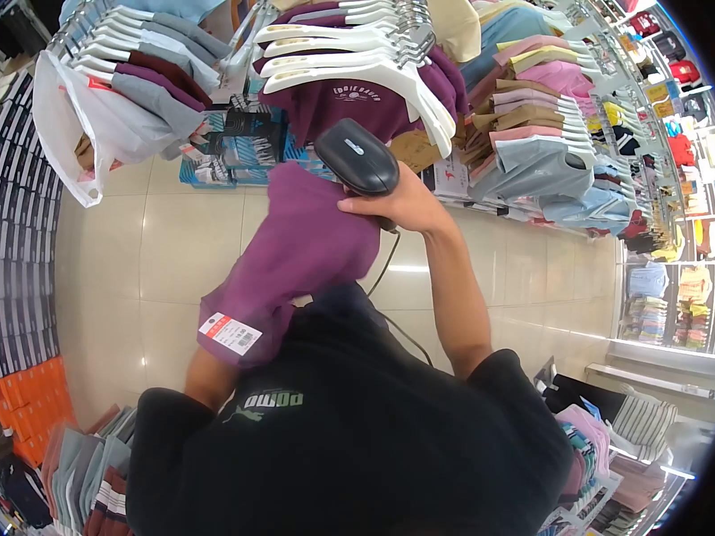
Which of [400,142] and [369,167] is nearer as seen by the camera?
[369,167]

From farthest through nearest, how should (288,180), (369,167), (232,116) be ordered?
(232,116), (288,180), (369,167)

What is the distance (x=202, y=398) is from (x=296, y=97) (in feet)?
2.10

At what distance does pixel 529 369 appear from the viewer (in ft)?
6.21

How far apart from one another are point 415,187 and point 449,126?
270 mm

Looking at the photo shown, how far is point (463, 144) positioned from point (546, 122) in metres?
0.38

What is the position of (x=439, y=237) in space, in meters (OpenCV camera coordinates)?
(0.104, -0.038, 0.336)

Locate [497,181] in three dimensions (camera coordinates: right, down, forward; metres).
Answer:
(0.449, -0.269, 0.756)

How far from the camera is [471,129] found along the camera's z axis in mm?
849

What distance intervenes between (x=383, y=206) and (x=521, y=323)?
1.98 meters

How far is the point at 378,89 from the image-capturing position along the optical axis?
514 millimetres

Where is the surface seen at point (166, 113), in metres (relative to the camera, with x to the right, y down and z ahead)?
(-0.359, -0.302, 0.368)

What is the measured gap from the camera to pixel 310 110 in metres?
0.57

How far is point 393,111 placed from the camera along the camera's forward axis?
578mm

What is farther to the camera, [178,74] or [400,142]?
[400,142]

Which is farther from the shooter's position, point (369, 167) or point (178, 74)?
point (178, 74)

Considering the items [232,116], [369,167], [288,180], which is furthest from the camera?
[232,116]

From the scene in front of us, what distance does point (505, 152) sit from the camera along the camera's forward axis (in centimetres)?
59.0

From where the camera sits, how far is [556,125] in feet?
1.75

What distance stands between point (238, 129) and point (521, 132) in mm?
963

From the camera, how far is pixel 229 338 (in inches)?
12.99

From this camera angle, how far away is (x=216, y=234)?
139.6 cm

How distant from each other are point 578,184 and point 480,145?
392mm
